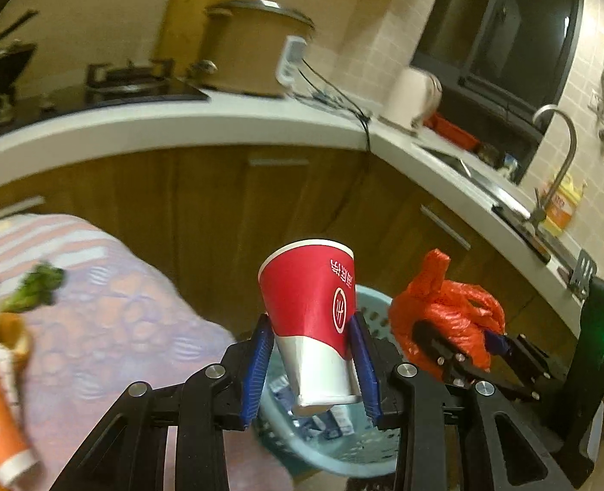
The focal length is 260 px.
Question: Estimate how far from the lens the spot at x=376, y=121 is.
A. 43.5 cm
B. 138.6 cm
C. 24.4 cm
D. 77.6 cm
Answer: D.

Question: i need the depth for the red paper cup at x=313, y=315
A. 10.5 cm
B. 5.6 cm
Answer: A.

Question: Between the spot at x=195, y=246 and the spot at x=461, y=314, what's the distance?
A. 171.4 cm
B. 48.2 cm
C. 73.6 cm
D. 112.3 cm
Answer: B.

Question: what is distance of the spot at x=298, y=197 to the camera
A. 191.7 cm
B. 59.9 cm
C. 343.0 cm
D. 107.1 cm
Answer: B.

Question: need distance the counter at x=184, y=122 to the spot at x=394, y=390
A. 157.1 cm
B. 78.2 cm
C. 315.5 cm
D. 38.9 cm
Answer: D.

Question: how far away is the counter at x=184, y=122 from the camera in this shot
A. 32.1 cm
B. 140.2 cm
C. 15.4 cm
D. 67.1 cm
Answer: A.

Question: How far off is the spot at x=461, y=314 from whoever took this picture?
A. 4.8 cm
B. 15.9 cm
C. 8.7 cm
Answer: B.

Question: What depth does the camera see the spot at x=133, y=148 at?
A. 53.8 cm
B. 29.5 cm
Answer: B.

